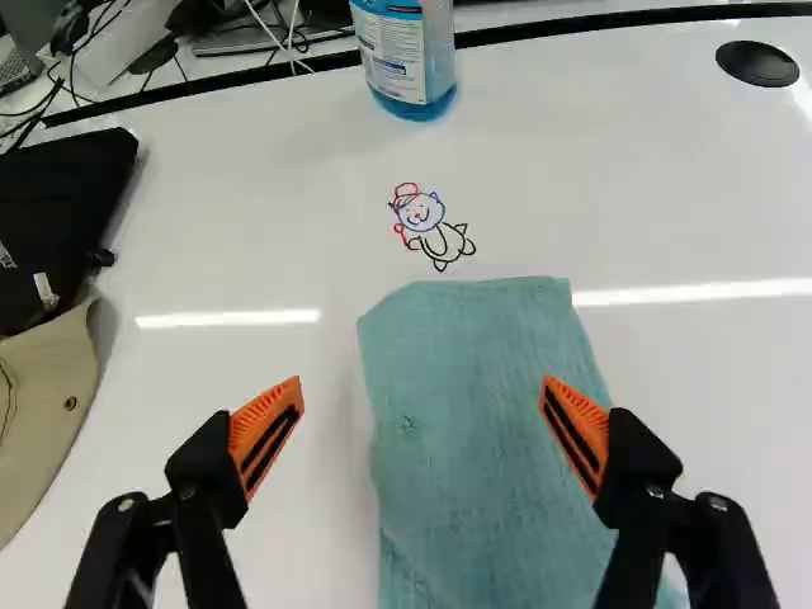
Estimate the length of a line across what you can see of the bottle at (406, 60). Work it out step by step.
Physical span ≈ 10.0 cm
Edge pixels: (362, 60), (454, 60)
Span in pixels = 454 − 362 = 92 px
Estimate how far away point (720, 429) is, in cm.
19.8
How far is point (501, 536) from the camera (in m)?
0.18
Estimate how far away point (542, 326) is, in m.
0.22
